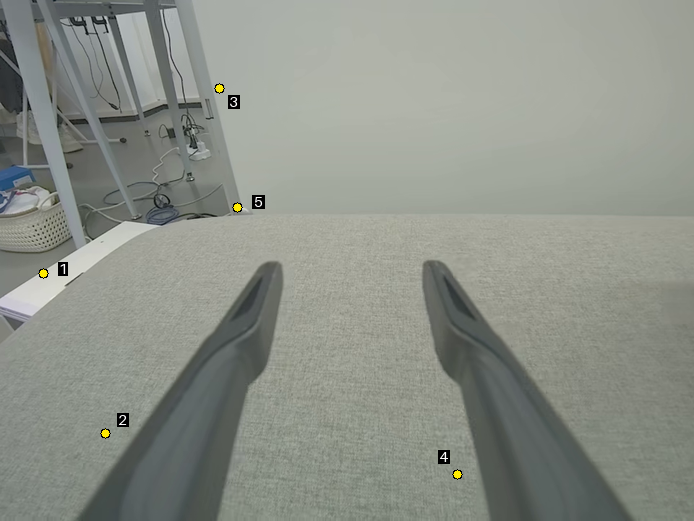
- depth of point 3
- Point 3 appears at a camera distance of 58.5 centimeters.
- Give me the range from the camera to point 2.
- The distance from the camera to point 2 is 20.7 centimeters.
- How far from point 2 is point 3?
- In the real scene, point 3 and point 2 are separated by 55.6 centimeters, point to point.
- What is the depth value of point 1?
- The estimated depth of point 1 from the camera is 70.9 centimeters.
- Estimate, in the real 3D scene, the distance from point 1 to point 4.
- The distance from point 1 to point 4 is 88.0 centimeters.
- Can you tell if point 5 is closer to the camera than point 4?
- No.
